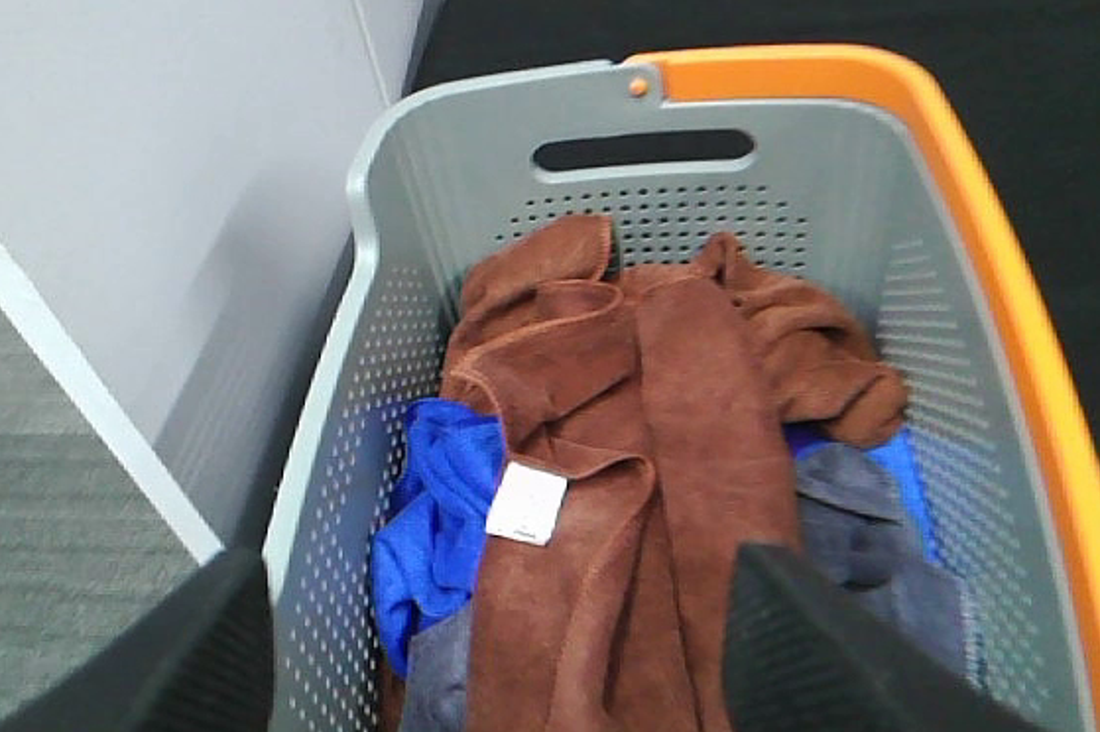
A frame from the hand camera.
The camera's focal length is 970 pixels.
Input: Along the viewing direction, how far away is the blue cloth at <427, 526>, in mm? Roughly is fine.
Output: About 450 mm.
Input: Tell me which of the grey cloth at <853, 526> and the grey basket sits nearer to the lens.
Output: The grey cloth sits closer.
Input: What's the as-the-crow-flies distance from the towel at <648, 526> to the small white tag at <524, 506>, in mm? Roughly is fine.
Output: Roughly 52 mm.
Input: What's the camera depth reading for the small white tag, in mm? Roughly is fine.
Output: 405 mm, roughly.
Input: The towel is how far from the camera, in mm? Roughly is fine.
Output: Somewhere near 399 mm.
